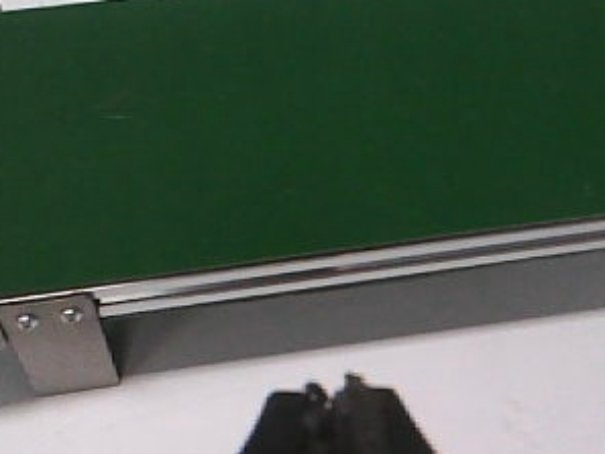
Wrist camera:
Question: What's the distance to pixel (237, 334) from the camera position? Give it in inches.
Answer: roughly 16.7 inches

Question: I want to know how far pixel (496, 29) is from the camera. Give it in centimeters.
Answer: roughly 43.0 centimeters

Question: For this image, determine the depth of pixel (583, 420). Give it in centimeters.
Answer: roughly 39.9 centimeters

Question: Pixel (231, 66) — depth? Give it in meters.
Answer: roughly 0.420 meters

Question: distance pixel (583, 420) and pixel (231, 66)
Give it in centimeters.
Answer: roughly 20.5 centimeters

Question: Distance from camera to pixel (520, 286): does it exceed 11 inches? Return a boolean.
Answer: true

